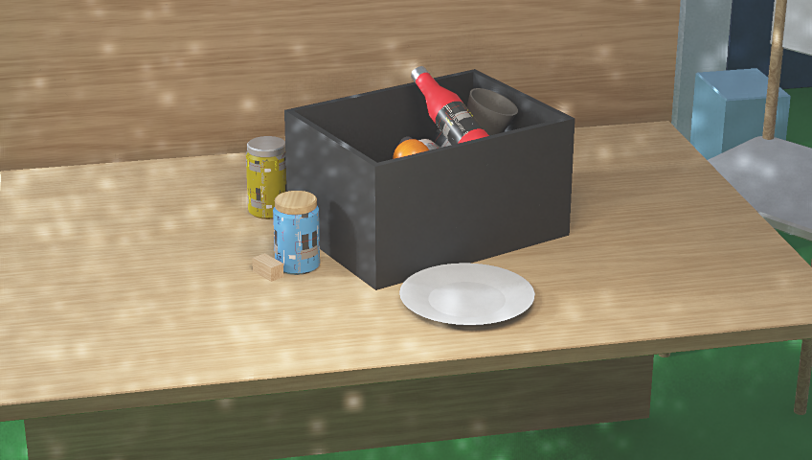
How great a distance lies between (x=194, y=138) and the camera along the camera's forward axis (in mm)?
3184

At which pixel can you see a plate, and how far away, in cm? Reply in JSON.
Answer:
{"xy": [466, 293], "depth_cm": 264.3}

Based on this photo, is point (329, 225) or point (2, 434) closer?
point (329, 225)

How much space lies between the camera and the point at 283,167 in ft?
9.464

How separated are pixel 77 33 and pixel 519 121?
0.855 metres

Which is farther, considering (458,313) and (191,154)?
(191,154)

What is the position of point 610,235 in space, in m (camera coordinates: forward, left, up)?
(2.857, -0.360, -0.009)

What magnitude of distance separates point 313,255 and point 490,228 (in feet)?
0.999

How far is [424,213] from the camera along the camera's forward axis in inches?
104.68

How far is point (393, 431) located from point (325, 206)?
951mm

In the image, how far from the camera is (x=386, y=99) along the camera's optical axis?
113.92 inches

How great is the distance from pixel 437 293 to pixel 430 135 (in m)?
0.435

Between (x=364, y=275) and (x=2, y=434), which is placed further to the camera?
(x=2, y=434)

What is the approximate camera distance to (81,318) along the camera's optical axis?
2572mm

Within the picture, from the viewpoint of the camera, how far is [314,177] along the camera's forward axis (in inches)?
108.61

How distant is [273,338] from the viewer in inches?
98.91

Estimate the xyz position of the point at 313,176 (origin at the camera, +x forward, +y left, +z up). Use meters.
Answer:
(2.761, 0.157, 0.091)

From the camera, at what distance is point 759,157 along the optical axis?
3.887 meters
